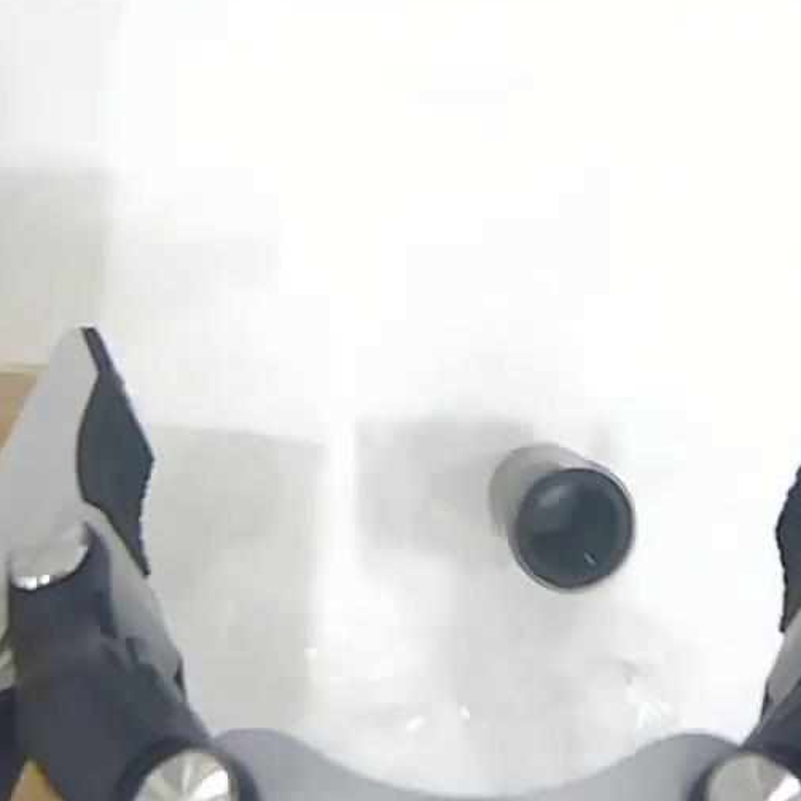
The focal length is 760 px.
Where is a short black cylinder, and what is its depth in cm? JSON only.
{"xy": [569, 526], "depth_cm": 31.3}
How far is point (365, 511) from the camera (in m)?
0.35
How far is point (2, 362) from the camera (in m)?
0.34
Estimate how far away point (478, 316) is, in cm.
37.0
